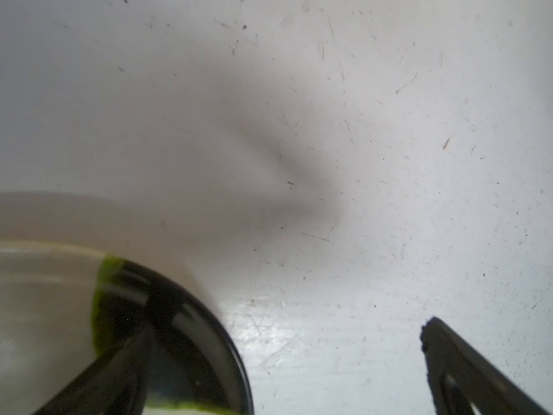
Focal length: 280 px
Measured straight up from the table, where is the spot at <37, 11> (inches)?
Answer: 0.0in
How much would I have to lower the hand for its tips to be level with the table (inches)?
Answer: 1.1in
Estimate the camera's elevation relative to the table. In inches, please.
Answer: 4.2in
